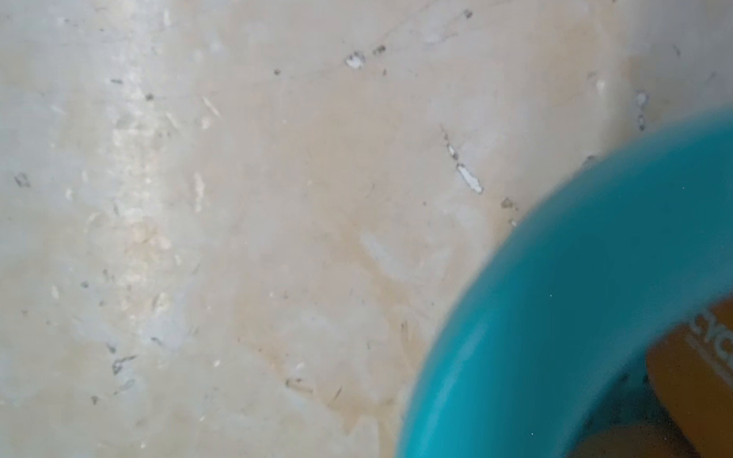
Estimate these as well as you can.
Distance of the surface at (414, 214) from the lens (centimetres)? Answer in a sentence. Along the camera's viewing axis, the surface at (414, 214) is 15.2 cm out.
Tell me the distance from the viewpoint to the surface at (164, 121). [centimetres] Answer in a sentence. Measured from the camera, the surface at (164, 121) is 14.8 cm away.
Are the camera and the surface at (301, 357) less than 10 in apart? Yes.
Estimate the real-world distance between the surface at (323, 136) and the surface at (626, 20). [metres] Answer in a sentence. In the real scene, the surface at (323, 136) and the surface at (626, 20) are separated by 0.088 m, point to point.
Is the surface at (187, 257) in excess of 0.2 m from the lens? No.
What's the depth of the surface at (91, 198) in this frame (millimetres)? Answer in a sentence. The estimated depth of the surface at (91, 198) from the camera is 155 mm.
